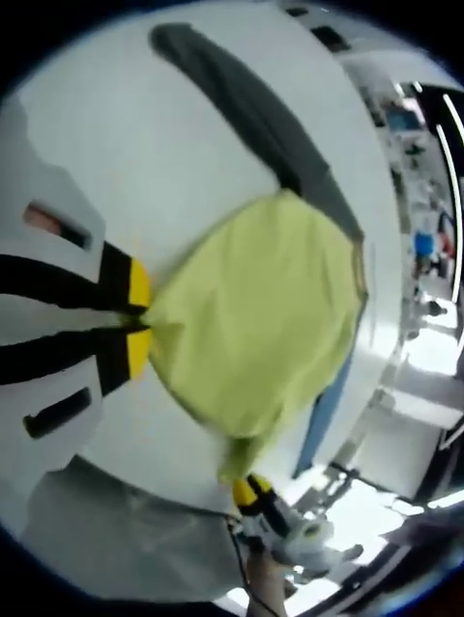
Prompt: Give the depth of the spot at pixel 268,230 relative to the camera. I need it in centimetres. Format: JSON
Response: {"result_cm": 16.7}

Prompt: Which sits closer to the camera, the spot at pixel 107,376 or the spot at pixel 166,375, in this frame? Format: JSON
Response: {"result": "spot at pixel 107,376"}

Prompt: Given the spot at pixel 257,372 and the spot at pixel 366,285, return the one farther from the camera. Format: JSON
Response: {"result": "spot at pixel 366,285"}

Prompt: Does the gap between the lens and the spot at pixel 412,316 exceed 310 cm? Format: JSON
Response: {"result": false}

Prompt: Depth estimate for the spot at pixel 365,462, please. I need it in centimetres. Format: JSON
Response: {"result_cm": 281.3}

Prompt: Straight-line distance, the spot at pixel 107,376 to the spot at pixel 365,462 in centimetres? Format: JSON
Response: {"result_cm": 492.1}

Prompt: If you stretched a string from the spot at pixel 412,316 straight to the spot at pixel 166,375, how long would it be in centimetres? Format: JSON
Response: {"result_cm": 260.1}

